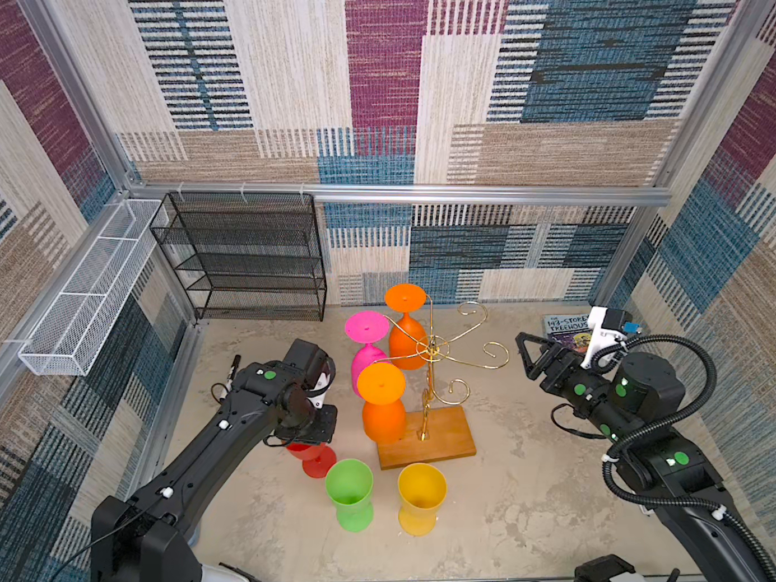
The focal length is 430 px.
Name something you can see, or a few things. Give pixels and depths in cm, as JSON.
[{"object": "green plastic wine glass", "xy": [349, 482], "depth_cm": 79.3}, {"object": "yellow plastic wine glass", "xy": [422, 487], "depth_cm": 79.2}, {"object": "black wire shelf", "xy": [238, 256], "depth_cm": 112.5}, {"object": "white mesh basket", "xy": [69, 335], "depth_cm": 72.0}]
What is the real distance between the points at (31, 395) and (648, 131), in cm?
127.3
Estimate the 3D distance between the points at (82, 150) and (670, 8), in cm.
110.2
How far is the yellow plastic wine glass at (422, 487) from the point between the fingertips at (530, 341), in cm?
33.2
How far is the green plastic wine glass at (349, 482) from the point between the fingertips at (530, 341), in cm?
41.1
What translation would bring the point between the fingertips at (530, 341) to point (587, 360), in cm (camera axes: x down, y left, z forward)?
2.8, -4.5, -9.8
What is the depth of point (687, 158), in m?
0.905
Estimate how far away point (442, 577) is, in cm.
79.3
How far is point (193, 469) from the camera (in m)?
0.463
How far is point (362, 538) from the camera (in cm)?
85.0
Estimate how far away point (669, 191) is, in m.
0.966
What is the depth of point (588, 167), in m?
0.956
